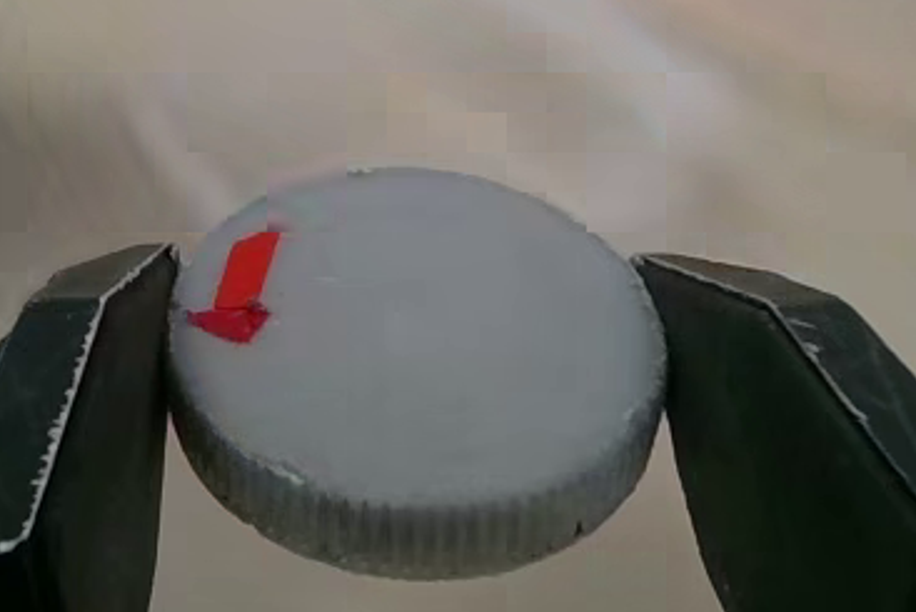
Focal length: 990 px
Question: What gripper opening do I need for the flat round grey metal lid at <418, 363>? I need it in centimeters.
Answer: I'd say 4.5 cm.

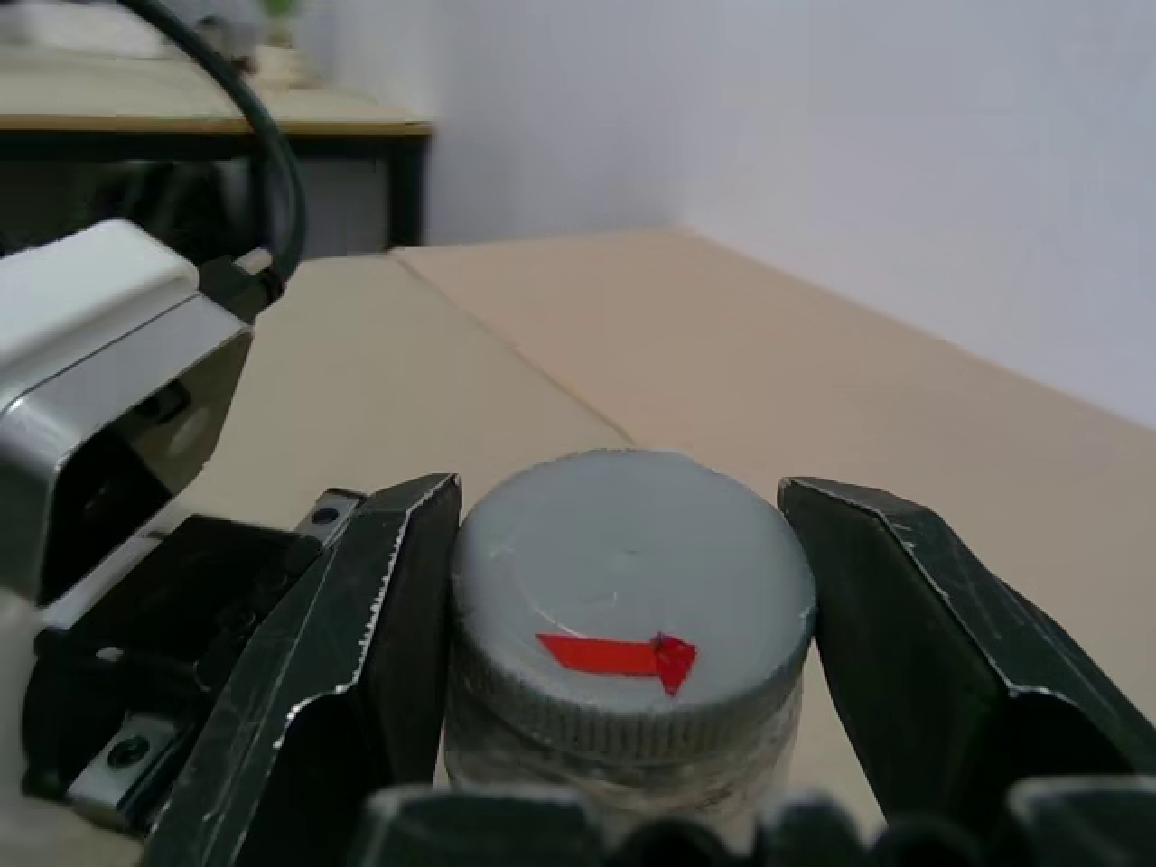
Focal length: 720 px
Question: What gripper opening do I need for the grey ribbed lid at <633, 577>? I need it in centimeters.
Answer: I'd say 4.1 cm.

